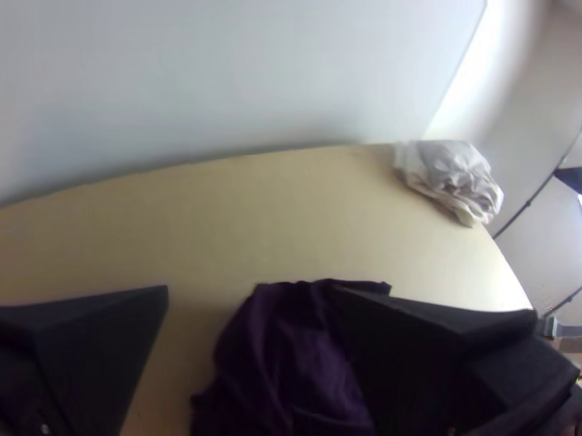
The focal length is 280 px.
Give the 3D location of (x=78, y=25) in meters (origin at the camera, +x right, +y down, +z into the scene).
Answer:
(-0.327, -0.324, 0.269)

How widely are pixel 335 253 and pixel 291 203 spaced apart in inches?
4.85

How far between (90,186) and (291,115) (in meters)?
0.502

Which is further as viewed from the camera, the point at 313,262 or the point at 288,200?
the point at 288,200

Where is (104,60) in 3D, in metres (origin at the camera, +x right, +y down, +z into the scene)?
(-0.310, -0.281, 0.347)

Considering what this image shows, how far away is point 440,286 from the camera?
49.2cm

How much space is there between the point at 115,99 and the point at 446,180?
738 millimetres

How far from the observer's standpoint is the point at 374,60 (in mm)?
663

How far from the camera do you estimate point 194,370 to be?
0.941 feet

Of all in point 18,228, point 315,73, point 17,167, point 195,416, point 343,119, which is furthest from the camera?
point 343,119

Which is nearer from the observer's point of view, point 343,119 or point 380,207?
point 380,207

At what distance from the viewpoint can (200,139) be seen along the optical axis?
0.596m

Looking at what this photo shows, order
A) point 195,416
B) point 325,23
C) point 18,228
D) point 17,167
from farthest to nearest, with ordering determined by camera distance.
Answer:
point 325,23 > point 17,167 > point 18,228 > point 195,416

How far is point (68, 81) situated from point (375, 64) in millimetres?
744

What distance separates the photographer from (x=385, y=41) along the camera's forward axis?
2.051 ft

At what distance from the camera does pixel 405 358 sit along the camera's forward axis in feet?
0.210

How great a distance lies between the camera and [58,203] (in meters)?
0.359

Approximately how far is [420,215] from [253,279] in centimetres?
43.7

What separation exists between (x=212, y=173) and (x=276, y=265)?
0.219 metres

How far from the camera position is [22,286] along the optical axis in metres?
0.255

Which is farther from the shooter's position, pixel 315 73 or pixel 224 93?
pixel 315 73

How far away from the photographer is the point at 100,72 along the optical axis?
35.7 cm

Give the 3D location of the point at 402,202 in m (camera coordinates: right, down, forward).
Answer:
(0.263, -0.037, 0.621)
